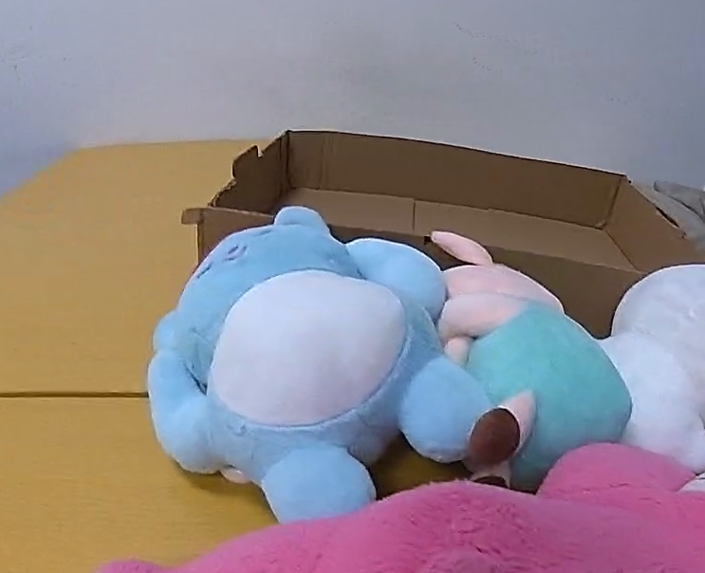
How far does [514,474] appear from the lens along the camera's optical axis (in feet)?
0.87

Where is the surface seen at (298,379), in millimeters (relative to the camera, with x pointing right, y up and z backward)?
(-25, -41, -263)

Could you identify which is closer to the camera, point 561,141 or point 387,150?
point 387,150

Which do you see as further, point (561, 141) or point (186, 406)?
point (561, 141)

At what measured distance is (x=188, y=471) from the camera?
321 millimetres

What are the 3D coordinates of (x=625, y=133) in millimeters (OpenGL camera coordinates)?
(518, 335, -1059)

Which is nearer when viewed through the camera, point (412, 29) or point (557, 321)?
point (557, 321)

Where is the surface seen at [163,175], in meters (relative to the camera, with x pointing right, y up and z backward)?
(-0.293, 0.183, -0.863)

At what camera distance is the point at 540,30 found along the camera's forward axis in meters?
0.98

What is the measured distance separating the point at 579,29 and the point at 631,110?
7.83 inches

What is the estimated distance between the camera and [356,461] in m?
0.26

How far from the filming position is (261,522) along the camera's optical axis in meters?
0.29

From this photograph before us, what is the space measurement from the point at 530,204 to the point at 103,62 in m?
0.82

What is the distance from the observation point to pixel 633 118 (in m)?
1.04

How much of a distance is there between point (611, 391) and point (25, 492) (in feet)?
1.12

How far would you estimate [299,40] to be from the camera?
99.4 cm

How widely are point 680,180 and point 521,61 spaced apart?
434 millimetres

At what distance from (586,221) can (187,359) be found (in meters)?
0.60

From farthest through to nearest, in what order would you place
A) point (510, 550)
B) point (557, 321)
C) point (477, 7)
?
point (477, 7) → point (557, 321) → point (510, 550)

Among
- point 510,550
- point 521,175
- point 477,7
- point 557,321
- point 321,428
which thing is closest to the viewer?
point 510,550

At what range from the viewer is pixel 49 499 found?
29.7 centimetres

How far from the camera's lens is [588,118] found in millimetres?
1050

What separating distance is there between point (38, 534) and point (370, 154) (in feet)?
1.90
